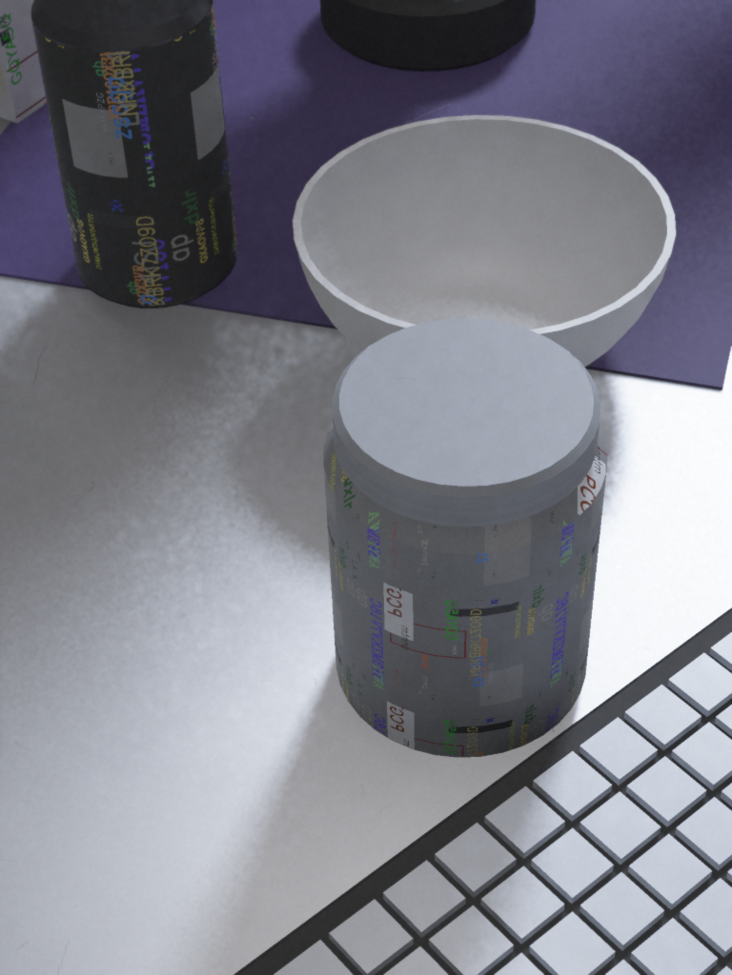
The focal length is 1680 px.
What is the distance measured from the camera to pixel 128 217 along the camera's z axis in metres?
0.64

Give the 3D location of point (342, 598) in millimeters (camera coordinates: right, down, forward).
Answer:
(-7, 32, 489)

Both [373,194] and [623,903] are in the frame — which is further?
[373,194]

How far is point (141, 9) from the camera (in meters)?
0.60

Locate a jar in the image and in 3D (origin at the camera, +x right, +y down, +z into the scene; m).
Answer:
[463,533], at (0.026, 0.012, 0.444)

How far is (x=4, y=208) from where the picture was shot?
727mm

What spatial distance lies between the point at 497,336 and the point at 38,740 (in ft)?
0.62

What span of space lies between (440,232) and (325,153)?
9.9cm

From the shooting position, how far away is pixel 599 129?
75.9 cm

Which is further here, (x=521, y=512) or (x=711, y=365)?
(x=711, y=365)

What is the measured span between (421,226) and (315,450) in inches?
4.64

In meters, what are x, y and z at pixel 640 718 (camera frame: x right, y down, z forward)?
(0.082, 0.069, 0.501)

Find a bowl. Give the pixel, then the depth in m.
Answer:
(485, 231), 0.678 m

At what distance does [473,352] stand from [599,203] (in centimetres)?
20.8

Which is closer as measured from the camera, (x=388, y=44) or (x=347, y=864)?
(x=347, y=864)

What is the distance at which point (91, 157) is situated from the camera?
623mm

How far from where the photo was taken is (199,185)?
64.0 cm

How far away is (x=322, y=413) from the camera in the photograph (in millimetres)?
628

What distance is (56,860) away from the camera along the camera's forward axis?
49.1 centimetres
